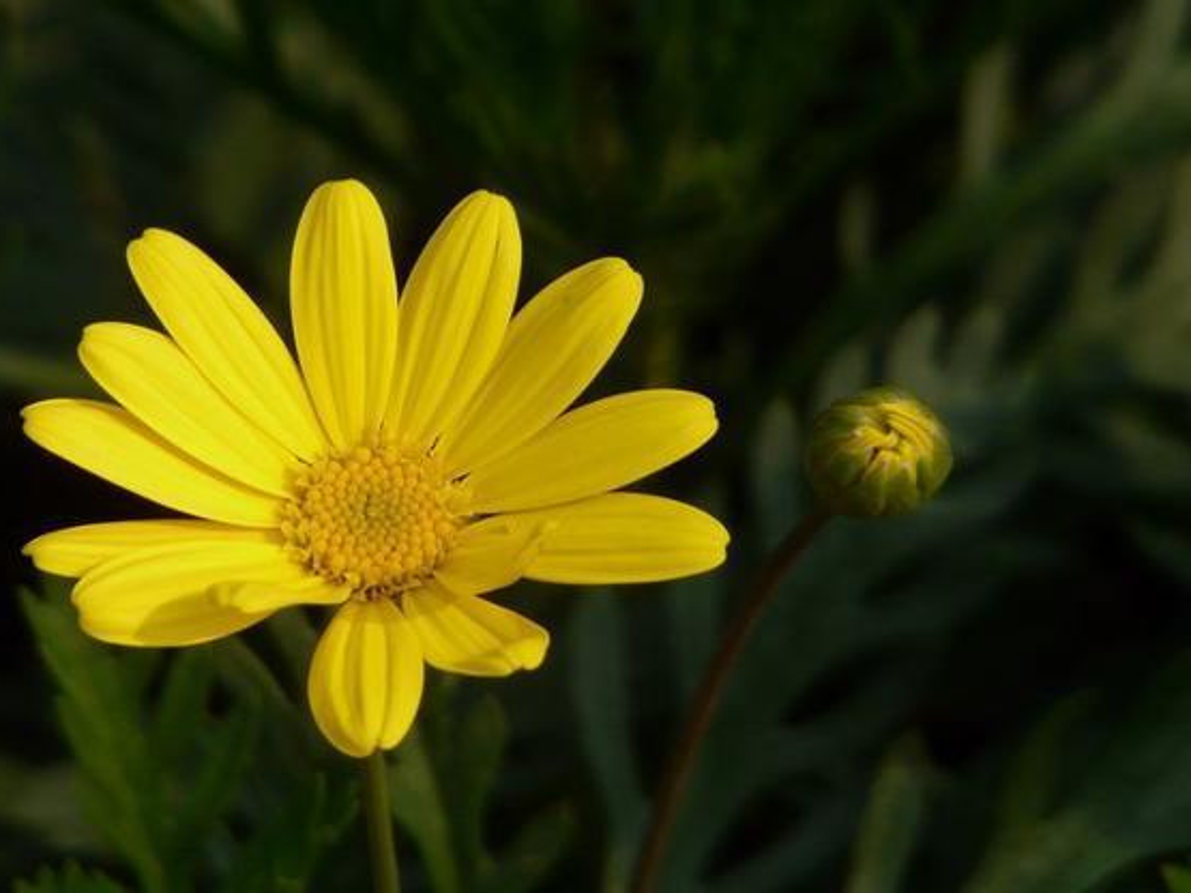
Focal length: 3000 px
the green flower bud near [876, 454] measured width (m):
0.01
